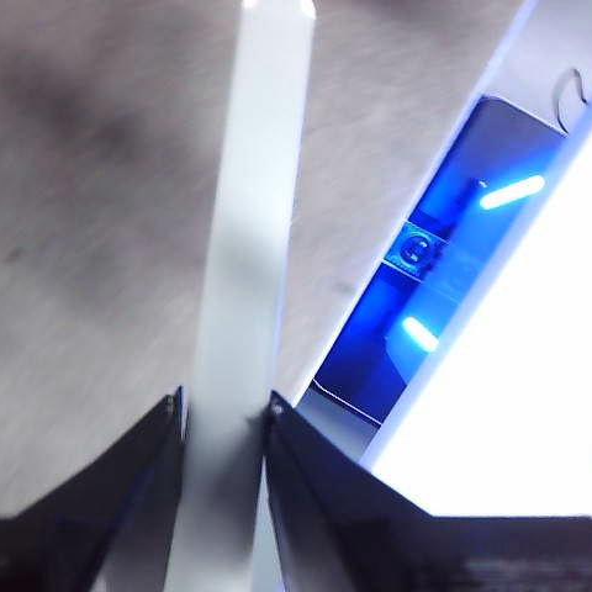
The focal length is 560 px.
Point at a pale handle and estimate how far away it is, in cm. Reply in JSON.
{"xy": [250, 247], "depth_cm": 11.9}
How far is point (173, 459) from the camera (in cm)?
11.3
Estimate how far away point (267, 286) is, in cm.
11.8
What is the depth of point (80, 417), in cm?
27.9
